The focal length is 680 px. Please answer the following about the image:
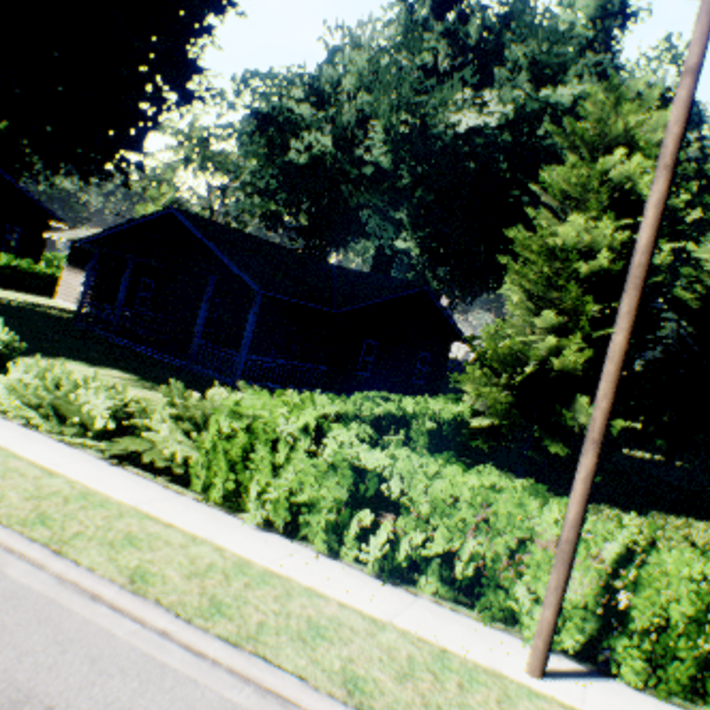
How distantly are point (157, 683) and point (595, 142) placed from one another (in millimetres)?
18628

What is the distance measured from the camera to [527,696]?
7.16m

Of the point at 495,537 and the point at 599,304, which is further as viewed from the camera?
the point at 599,304

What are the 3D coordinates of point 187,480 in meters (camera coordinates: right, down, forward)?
(-2.85, 2.11, 12.03)

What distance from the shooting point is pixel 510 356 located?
1927cm

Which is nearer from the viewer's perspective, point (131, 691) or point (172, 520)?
point (131, 691)

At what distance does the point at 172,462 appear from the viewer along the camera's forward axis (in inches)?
466

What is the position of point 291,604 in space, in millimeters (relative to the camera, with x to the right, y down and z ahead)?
(-688, 2799, 7942)

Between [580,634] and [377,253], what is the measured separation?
39492 millimetres

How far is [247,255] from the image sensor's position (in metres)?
26.4

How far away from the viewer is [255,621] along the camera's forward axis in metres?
7.32

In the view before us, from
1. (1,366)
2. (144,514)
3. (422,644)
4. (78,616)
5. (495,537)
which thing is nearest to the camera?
(78,616)

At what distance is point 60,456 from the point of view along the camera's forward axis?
1123cm

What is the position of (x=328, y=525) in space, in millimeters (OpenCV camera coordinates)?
(-342, 2348, 9717)

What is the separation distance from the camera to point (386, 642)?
24.8 ft

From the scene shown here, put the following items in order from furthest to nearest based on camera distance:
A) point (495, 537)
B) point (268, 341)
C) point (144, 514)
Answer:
point (268, 341) > point (144, 514) > point (495, 537)

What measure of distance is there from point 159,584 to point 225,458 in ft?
10.5

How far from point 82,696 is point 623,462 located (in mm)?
31140

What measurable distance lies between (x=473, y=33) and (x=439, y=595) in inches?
1395

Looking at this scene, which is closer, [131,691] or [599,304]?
[131,691]

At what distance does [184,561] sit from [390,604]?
8.39 ft

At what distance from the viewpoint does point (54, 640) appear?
6.30 m

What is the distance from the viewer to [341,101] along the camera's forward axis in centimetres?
4010
